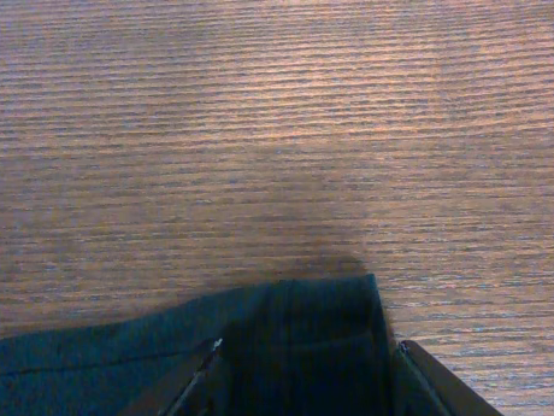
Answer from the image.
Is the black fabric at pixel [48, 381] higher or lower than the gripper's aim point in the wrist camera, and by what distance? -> 0.7 cm down
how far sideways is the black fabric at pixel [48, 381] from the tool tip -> 6.5 cm left
